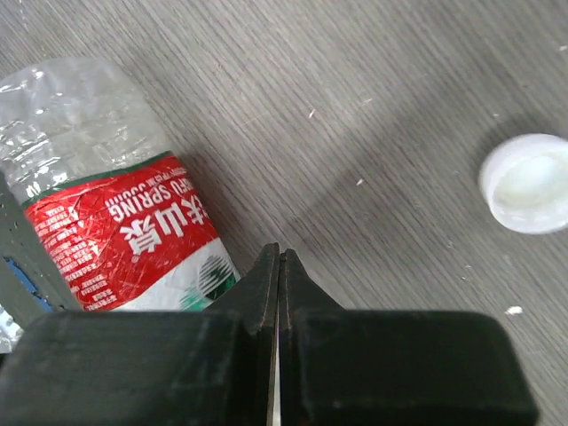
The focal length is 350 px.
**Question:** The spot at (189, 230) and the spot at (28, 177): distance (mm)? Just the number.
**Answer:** 60

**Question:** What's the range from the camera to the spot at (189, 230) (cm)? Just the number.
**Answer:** 14.0

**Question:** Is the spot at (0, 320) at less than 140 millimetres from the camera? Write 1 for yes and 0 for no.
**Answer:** 0

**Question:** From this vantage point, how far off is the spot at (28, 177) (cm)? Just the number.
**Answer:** 12.4

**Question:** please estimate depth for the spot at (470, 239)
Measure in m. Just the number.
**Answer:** 0.136

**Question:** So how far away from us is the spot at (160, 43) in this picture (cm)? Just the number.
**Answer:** 15.8

